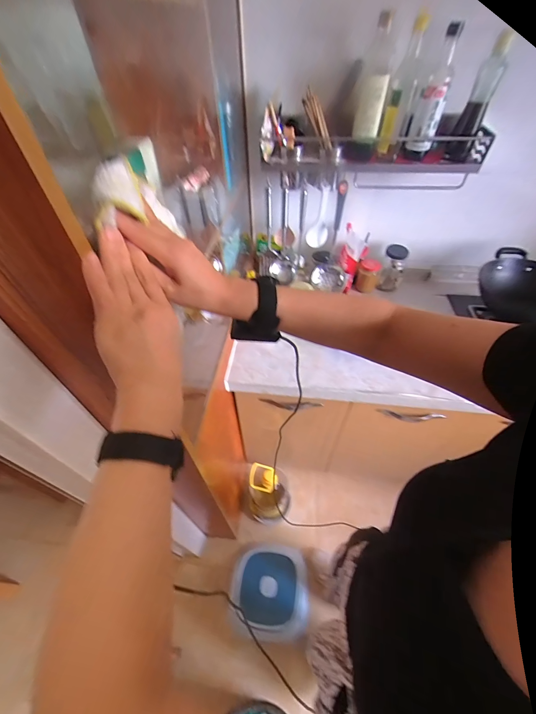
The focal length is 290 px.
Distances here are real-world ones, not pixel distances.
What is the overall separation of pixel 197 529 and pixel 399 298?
1.183 m

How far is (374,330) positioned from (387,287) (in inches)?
33.46

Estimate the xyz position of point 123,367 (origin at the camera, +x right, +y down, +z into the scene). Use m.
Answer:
(-0.127, 0.009, 0.251)

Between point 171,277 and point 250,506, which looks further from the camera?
point 250,506

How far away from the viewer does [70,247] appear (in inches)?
9.59

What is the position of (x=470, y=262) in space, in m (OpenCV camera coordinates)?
(0.859, -0.401, 1.214)

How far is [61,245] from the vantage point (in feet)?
0.797

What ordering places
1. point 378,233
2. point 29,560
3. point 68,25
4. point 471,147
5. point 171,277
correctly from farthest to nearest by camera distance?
point 29,560 → point 378,233 → point 471,147 → point 68,25 → point 171,277

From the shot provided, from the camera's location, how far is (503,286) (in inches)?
38.86

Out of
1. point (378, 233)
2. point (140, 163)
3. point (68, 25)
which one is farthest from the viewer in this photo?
point (378, 233)

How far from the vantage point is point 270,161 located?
2.691 feet

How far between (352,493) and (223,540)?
0.608 meters

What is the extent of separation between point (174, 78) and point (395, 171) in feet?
1.981

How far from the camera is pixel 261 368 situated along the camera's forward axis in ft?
2.767

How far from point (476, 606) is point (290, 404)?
73.1cm

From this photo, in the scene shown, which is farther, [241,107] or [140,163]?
[241,107]

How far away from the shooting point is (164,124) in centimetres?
77.7

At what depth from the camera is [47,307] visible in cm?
30.3

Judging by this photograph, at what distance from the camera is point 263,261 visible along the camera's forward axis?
3.535ft

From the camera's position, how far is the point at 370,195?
2.874ft

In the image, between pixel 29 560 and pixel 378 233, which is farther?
pixel 29 560

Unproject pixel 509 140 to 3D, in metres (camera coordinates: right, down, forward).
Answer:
(0.677, -0.607, 0.803)

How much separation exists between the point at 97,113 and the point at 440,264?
4.235 feet
